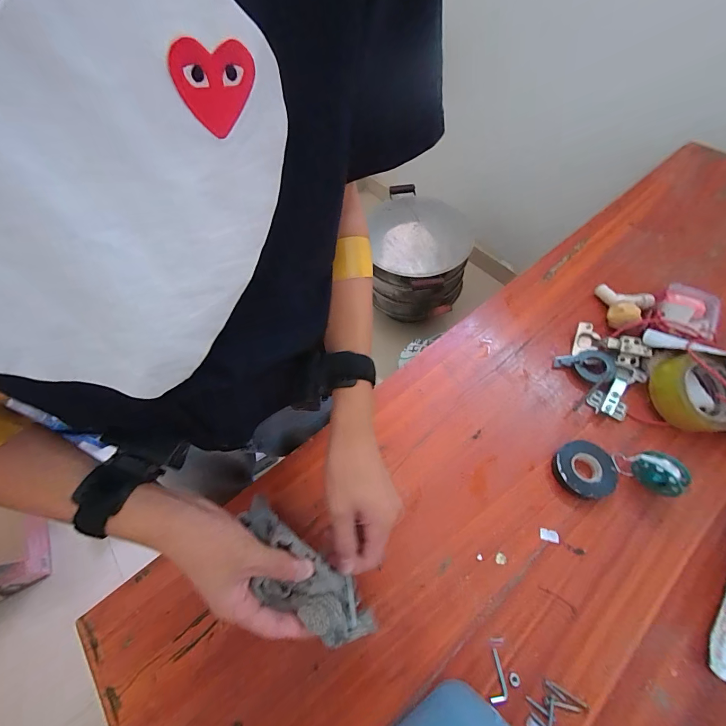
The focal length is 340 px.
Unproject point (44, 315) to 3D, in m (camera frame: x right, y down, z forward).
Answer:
(-0.185, -0.028, 0.199)

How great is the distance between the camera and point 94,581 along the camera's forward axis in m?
1.190

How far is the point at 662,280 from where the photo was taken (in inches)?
25.52

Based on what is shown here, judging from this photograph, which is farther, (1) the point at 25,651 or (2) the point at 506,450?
(1) the point at 25,651

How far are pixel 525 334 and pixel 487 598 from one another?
407 mm

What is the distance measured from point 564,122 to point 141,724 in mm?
1512

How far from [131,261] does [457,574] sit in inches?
18.15

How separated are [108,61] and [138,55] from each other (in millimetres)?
12

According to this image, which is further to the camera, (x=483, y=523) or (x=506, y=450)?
(x=506, y=450)

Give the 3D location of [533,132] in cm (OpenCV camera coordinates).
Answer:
(54.9, -74.4, 110.2)

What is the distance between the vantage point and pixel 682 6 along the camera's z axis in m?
0.740

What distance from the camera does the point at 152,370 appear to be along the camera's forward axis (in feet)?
0.892

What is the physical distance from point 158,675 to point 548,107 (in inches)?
59.69

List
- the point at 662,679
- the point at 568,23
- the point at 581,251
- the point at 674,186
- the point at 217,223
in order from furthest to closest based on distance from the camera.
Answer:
the point at 568,23
the point at 674,186
the point at 581,251
the point at 662,679
the point at 217,223

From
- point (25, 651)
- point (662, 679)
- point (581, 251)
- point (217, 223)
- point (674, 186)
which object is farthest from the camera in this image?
point (25, 651)

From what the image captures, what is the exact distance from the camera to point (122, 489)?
29.0 cm

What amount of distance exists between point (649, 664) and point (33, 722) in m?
1.520

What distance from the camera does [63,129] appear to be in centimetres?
14.7

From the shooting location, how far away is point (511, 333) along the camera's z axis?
23.63 inches

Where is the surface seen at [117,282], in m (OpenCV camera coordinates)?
(-0.147, -0.048, 0.204)

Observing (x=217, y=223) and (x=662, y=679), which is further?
(x=662, y=679)

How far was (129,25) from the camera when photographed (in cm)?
13.6

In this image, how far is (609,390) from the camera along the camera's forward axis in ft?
1.689
